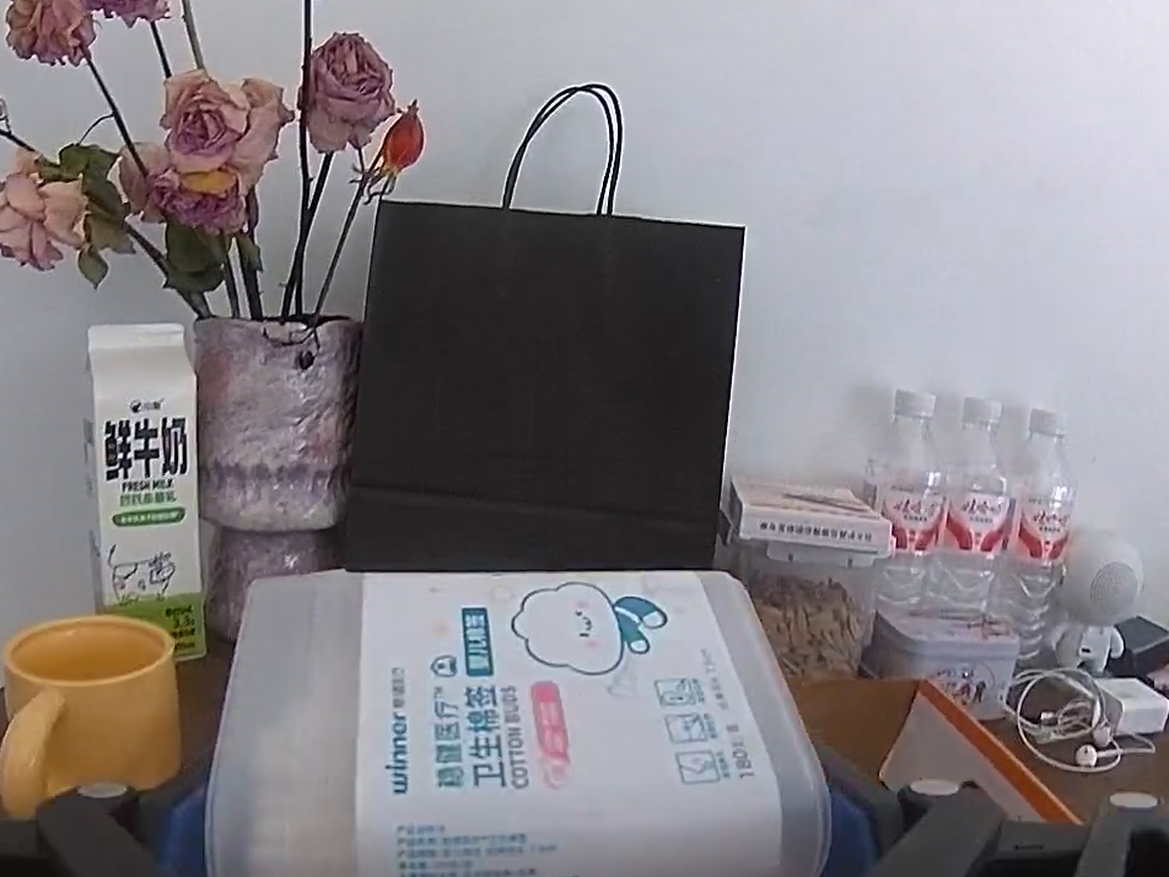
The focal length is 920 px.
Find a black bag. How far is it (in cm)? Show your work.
Pixel: (543, 391)
Edges: (366, 317), (733, 350)
Size in the image = sqrt((733 - 366)^2 + (350 - 317)^2) = 368 px
Actual size ≈ 24.6 cm
Depth = focal length * actual size / size in the image = 920 * 24.6 / 368 = 61.5 cm
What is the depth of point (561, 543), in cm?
62.5
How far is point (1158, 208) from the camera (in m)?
0.643
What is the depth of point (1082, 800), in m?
0.486
